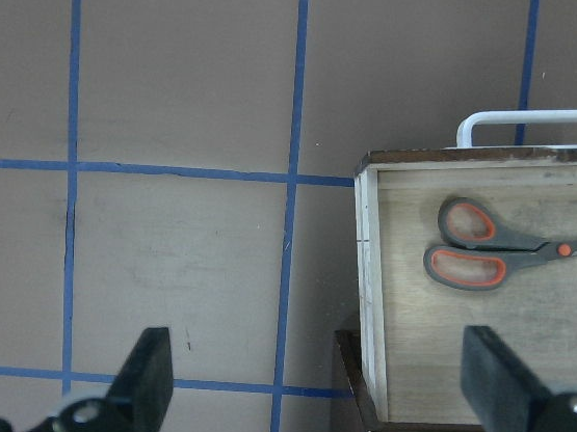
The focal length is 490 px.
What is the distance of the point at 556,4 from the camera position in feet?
1.672

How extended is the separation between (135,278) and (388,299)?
27.9cm

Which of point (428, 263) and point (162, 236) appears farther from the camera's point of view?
point (162, 236)

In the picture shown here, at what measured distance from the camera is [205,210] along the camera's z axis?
1.731ft

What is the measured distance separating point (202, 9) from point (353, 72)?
173 mm

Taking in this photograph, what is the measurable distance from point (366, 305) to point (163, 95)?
0.308 metres

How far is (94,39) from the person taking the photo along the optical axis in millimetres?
511

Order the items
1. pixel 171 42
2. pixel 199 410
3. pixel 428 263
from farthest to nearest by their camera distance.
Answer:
pixel 199 410
pixel 171 42
pixel 428 263

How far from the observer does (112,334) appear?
21.24 inches

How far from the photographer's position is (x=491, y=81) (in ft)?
1.695

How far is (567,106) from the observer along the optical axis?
1.703 ft

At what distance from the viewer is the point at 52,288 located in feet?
1.754

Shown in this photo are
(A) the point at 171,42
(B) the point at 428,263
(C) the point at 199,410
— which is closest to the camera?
(B) the point at 428,263

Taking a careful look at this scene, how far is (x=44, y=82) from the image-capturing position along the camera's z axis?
1.690 ft

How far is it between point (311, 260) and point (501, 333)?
0.662 ft

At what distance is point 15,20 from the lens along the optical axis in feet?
1.671

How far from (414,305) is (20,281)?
42.1cm

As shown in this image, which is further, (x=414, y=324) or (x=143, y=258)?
(x=143, y=258)

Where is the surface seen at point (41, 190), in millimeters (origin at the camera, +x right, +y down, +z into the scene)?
(-270, -28, 525)

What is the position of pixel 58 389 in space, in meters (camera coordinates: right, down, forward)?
(-0.259, 0.197, 0.545)

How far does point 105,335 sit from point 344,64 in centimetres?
39.6

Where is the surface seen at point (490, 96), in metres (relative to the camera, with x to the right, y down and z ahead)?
(0.214, -0.128, 0.518)
